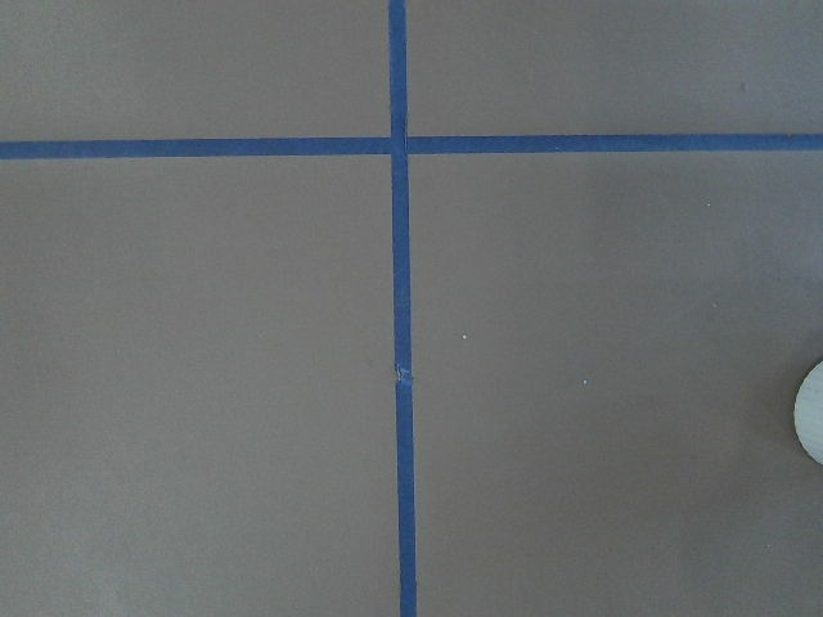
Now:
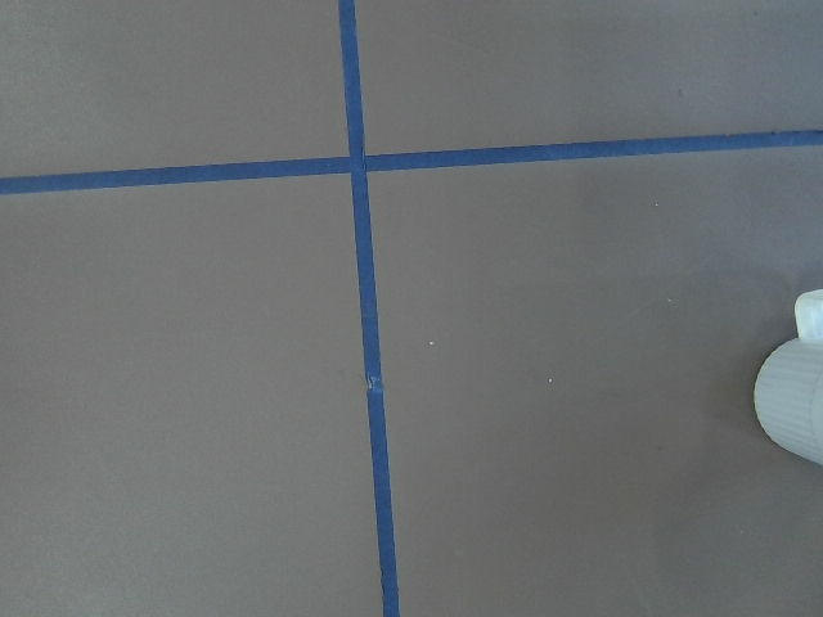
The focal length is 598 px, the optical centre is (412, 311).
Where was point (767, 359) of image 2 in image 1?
[810, 372]
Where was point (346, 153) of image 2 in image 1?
[387, 133]
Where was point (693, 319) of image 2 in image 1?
[738, 326]
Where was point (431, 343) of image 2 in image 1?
[464, 337]
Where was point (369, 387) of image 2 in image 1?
[398, 379]
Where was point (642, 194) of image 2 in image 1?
[694, 193]
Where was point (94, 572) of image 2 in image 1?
[110, 550]
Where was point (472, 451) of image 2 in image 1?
[500, 450]
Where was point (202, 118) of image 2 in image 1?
[238, 89]
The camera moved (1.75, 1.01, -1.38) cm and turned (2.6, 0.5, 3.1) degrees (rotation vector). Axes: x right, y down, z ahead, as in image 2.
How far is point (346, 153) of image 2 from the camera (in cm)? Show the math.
Same point in image 1: (387, 133)
Lens distortion: small
Without the rotation = (387, 133) rotated by (-2.6, -0.5, -3.1) degrees = (373, 164)
Shift in x = 373 - 346 = 27 px
Pixels from centre = 373 - 412 = -39 px
Depth = (focal length × move right - pixels from centre × move ahead) / shift = (598 × 1.75 - (-39) × (-1.38)) / 27 = (1046.5 - 53.82) / 27 = 992.68 / 27 = 36.8 cm
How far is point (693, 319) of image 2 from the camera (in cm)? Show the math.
Same point in image 1: (738, 326)
Lens distortion: small
Without the rotation = (738, 326) rotated by (-2.6, -0.5, -3.1) degrees = (733, 336)
Shift in x = 733 - 693 = 40 px
Pixels from centre = 733 - 412 = 321 px
Depth = (focal length × move right - pixels from centre × move ahead) / shift = (598 × 1.75 - 321 × (-1.38)) / 40 = (1046.5 - (-442.98)) / 40 = 1489.48 / 40 = 37.2 cm
